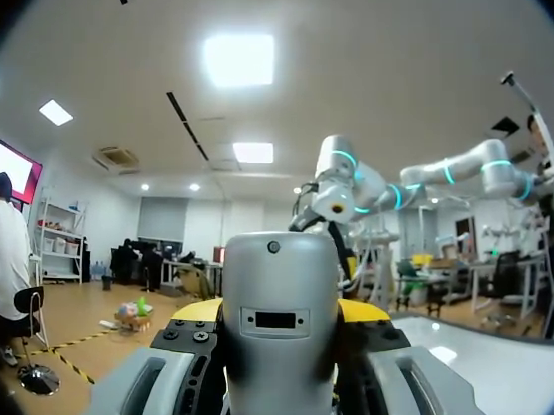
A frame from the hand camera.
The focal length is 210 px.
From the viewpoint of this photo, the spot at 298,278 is 0.07 m away.
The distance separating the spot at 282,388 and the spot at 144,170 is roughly 4.79 m.
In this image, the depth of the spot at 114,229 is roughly 4.17 m.
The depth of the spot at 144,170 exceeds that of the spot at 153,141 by 1.00 m.
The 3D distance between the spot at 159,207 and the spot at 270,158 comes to 3.48 m.
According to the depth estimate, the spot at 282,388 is 0.06 m from the camera.
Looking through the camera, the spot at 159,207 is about 5.03 m away.
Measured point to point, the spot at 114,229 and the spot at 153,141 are 2.97 m apart.
